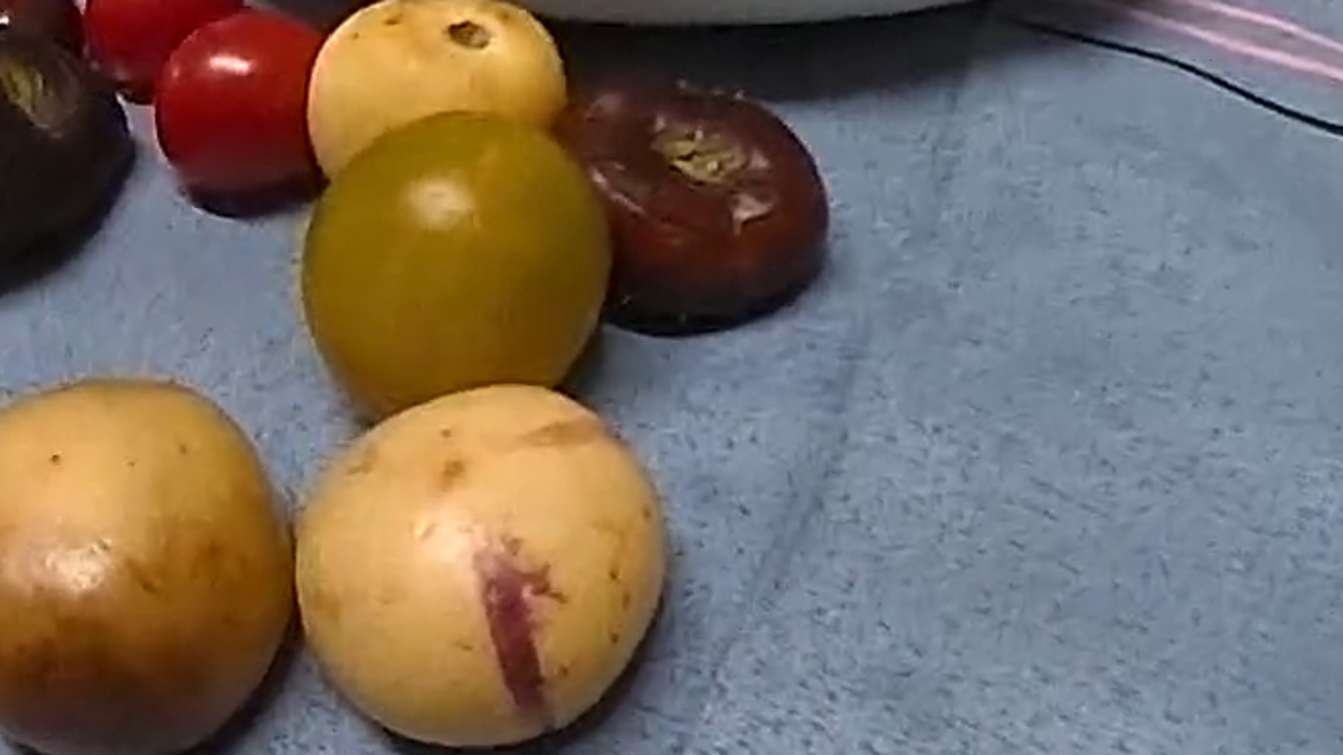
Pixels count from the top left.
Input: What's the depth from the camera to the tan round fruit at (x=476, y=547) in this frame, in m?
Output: About 0.121 m from the camera.
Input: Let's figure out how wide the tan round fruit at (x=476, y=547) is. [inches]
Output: About 1.5 in.
